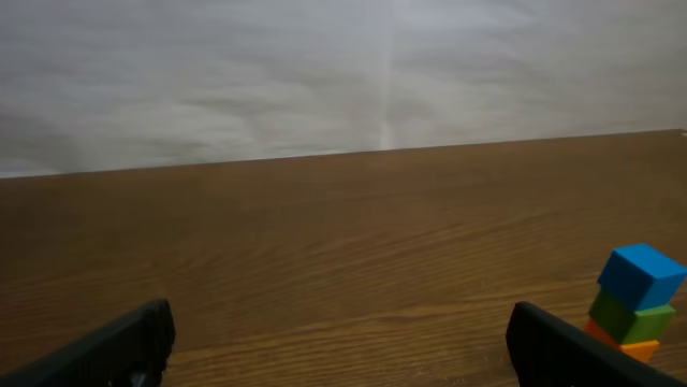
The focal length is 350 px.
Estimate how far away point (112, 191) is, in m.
0.522
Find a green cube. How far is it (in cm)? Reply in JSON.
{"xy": [633, 327], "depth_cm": 21.4}
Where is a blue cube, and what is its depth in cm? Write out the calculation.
Position in the image: (642, 275)
Endpoints: (624, 304), (657, 250)
Apparent size = sqrt((657 - 624)**2 + (304 - 250)**2) = 63 px
Real size ~ 4.0 cm
Depth = focal length * real size / apparent size = 350 * 4.0 / 63 = 22.2 cm
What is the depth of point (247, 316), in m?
0.321
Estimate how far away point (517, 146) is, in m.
0.715
